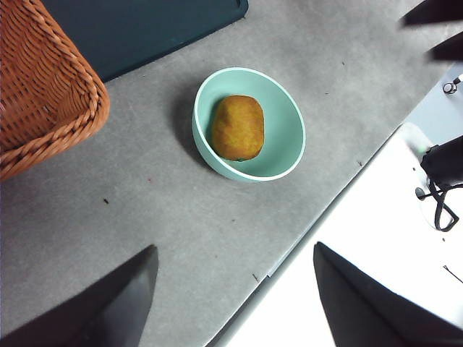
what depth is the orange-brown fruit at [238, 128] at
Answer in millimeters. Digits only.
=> 322
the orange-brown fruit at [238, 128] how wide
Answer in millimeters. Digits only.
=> 53
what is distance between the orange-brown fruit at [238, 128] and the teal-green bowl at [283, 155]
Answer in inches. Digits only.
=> 2
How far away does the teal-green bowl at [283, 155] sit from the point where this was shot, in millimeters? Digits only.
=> 343
